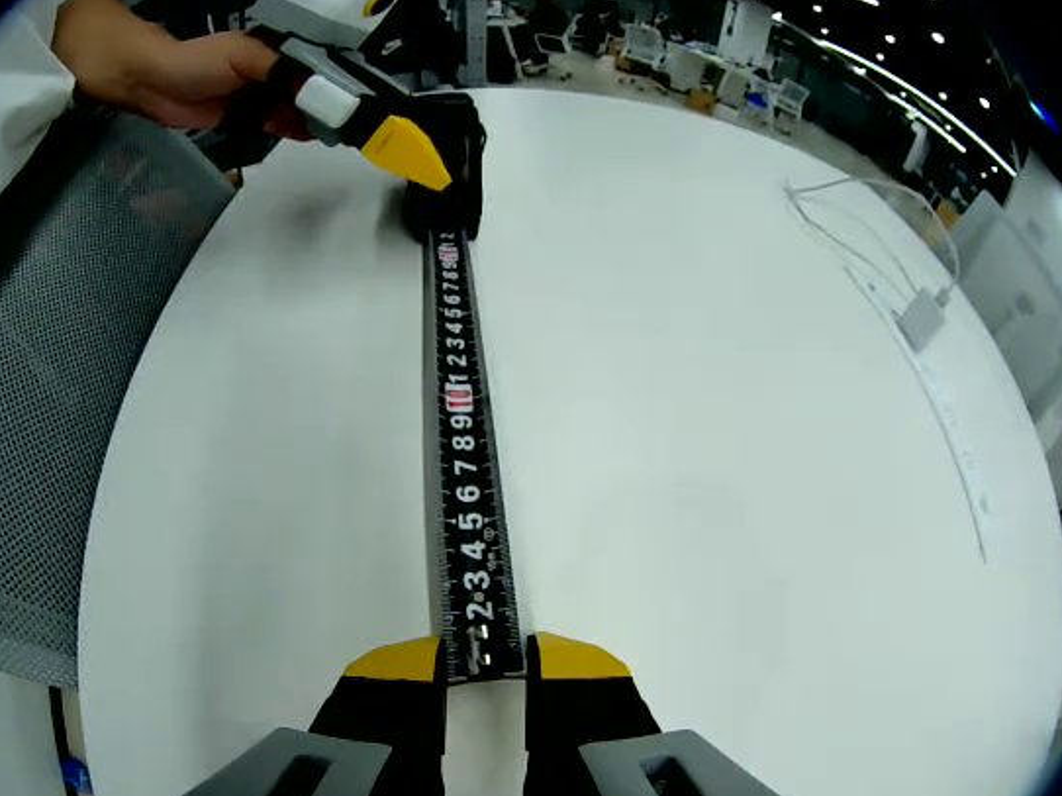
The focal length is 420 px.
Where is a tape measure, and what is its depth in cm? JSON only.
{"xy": [475, 593], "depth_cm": 11.8}
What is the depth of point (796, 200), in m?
0.314
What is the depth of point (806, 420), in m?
0.174
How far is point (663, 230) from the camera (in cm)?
24.3
